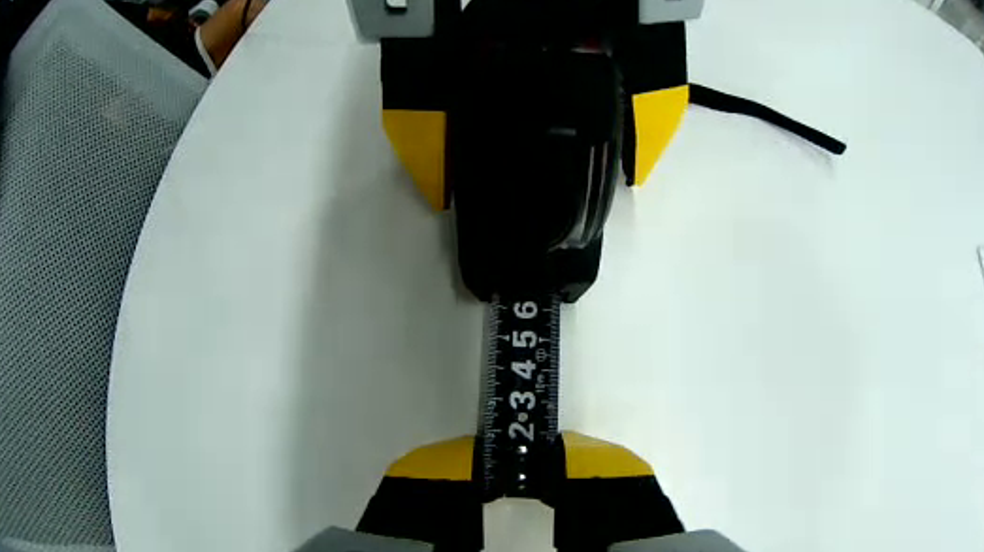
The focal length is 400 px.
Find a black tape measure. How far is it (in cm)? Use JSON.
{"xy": [521, 405], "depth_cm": 11.3}
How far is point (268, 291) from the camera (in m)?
0.152
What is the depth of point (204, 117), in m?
0.210
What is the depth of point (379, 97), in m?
0.195
